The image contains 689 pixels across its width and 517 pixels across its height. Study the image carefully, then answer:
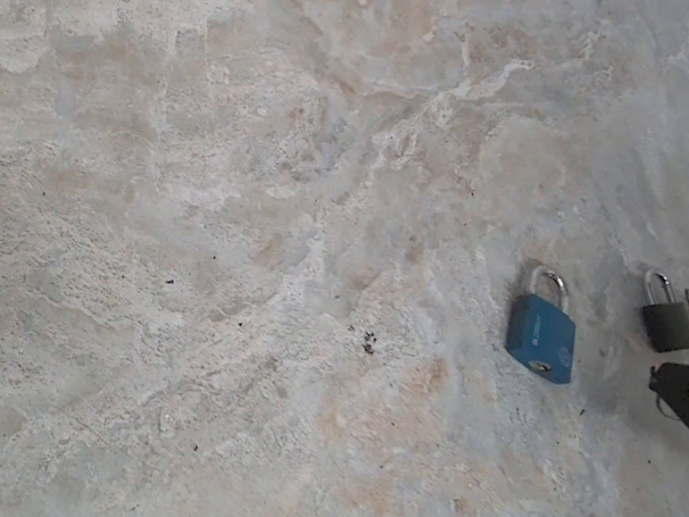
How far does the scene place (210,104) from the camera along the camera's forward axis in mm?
315

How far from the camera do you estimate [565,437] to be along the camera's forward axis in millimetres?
415

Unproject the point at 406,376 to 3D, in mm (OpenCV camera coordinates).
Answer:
(26, 58, 352)

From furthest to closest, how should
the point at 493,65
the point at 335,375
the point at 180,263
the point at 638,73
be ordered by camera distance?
the point at 638,73
the point at 493,65
the point at 335,375
the point at 180,263

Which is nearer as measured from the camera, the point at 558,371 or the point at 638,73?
the point at 558,371

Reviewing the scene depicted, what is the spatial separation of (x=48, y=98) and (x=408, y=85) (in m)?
0.239

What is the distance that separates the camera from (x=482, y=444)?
37.3 cm

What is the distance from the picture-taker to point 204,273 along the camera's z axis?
0.287 m

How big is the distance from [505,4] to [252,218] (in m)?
0.296

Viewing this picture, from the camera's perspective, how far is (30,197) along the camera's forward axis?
23.8 centimetres

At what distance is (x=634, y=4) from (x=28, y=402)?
0.593 metres

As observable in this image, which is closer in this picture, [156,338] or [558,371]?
[156,338]

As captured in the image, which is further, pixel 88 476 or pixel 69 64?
pixel 69 64

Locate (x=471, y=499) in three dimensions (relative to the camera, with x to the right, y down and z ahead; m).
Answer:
(0.056, 0.114, 0.358)

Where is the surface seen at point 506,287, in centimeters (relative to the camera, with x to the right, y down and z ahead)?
(8.6, 1.5, 42.0)

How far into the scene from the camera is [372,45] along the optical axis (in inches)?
16.09

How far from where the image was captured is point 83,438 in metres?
0.231

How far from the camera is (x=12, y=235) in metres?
0.229

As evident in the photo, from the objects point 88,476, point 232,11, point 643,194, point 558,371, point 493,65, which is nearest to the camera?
point 88,476

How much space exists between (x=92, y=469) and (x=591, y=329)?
1.090ft

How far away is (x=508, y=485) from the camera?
0.376 meters

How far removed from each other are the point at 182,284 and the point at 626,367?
1.002ft

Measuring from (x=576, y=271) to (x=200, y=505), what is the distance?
300 mm
